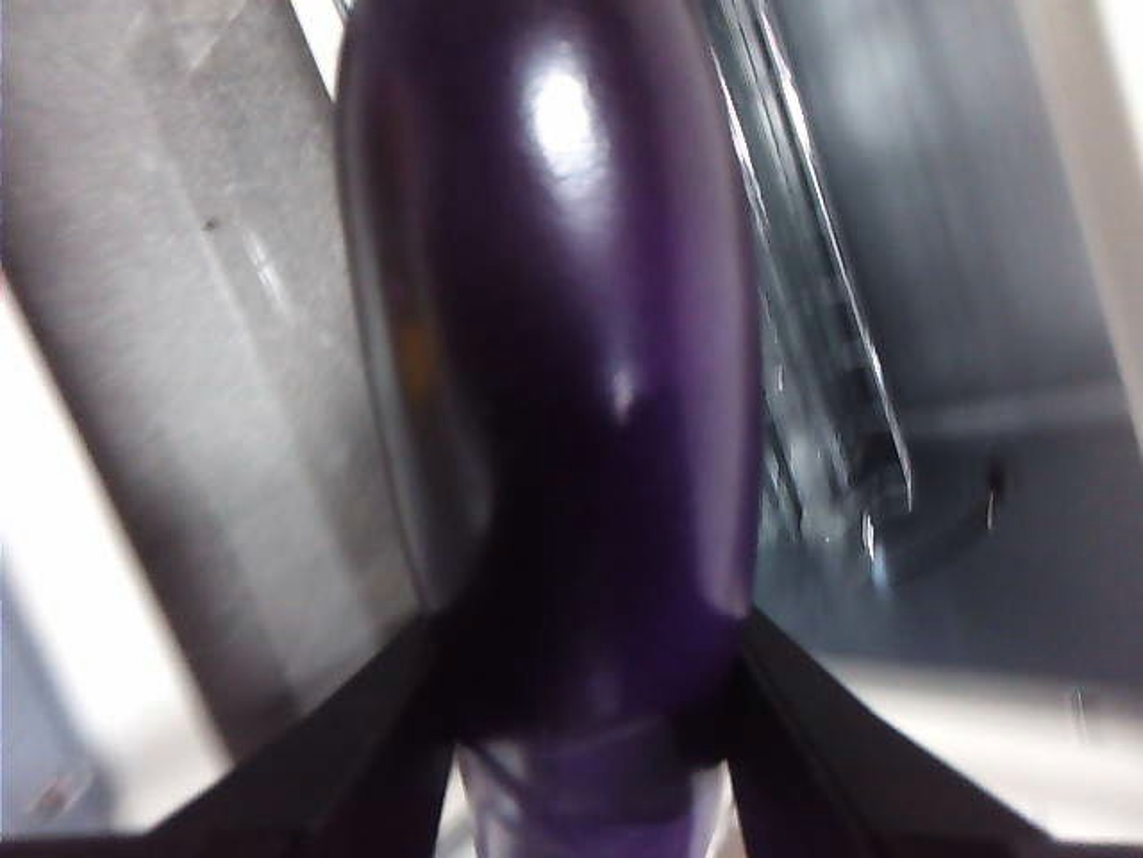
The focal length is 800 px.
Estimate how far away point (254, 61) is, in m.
0.239
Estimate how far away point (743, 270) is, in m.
0.087
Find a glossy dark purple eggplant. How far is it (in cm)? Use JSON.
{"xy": [545, 213], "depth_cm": 7.4}
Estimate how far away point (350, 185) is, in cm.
8.0
